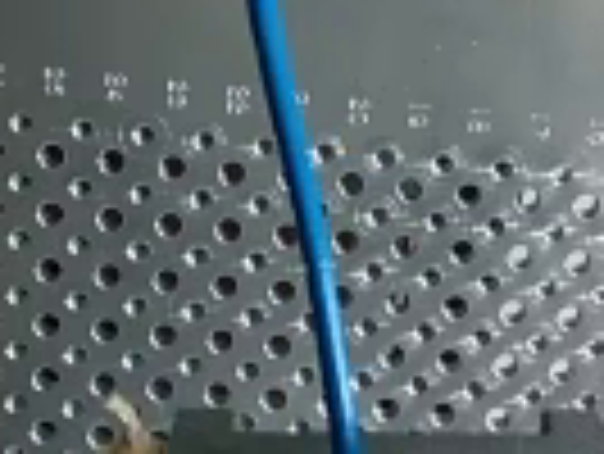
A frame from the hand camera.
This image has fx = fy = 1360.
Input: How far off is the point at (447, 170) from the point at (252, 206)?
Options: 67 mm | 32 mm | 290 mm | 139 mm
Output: 67 mm
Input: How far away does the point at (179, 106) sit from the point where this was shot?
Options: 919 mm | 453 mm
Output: 453 mm
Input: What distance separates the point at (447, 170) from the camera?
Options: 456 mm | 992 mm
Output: 456 mm
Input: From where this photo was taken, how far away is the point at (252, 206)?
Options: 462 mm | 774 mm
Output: 462 mm
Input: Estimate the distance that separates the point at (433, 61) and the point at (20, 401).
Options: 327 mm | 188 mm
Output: 188 mm
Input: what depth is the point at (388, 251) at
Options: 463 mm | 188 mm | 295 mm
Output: 463 mm
